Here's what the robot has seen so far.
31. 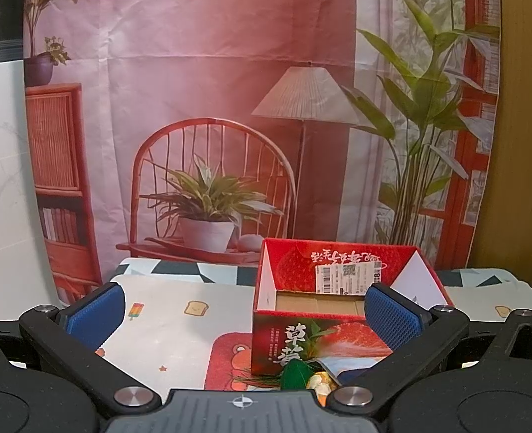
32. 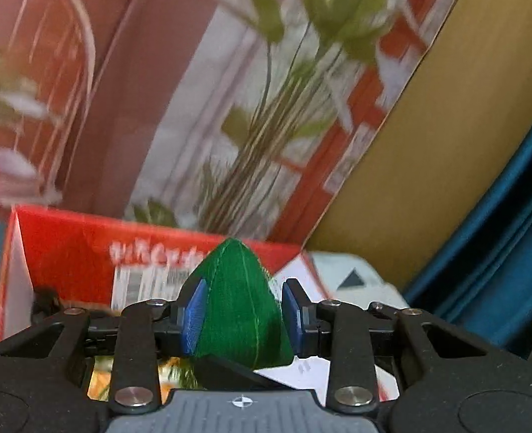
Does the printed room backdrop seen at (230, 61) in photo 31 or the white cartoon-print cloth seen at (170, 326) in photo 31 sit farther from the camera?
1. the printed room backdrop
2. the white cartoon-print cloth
1. the printed room backdrop
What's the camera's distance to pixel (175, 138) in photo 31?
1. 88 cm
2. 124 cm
1. 88 cm
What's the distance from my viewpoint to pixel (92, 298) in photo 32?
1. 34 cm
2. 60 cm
1. 34 cm
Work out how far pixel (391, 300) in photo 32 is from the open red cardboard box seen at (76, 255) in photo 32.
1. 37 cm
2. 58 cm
2. 58 cm
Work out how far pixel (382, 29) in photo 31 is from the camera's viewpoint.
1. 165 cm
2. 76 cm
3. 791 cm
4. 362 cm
2. 76 cm
